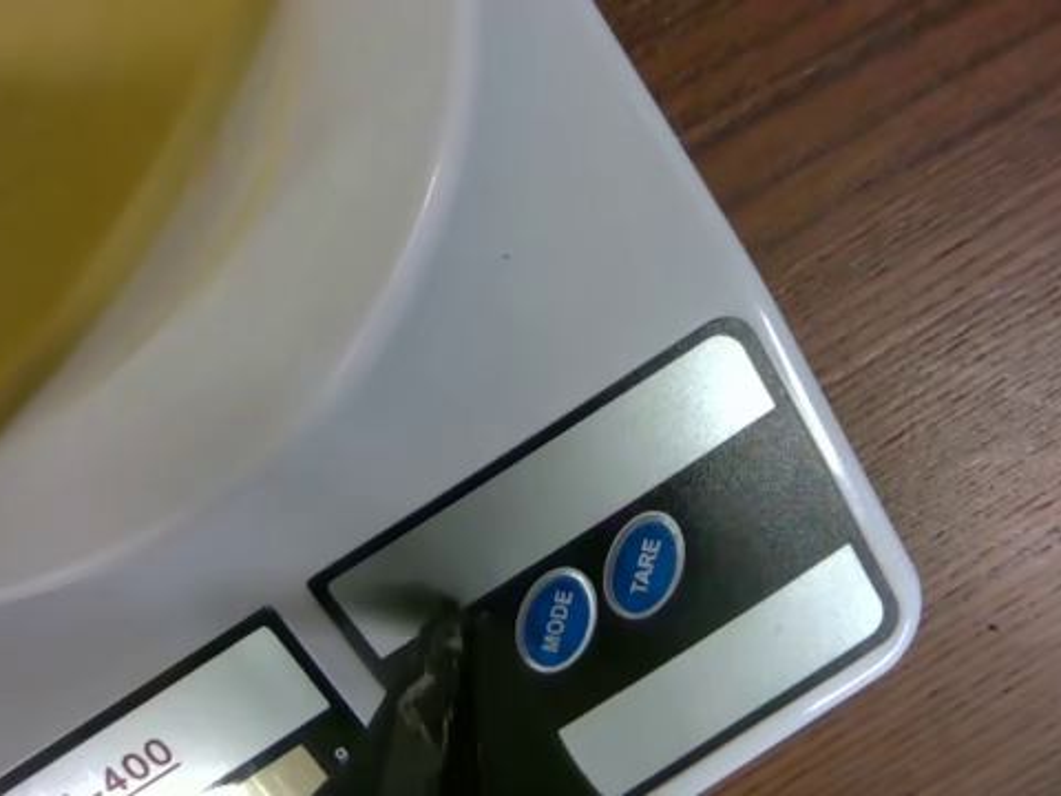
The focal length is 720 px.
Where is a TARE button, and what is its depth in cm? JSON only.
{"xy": [642, 562], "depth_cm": 10.1}
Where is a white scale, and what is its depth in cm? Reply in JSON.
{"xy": [171, 677], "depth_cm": 9.7}
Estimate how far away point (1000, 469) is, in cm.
12.2
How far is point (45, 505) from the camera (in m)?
0.08
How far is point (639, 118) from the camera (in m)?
0.10
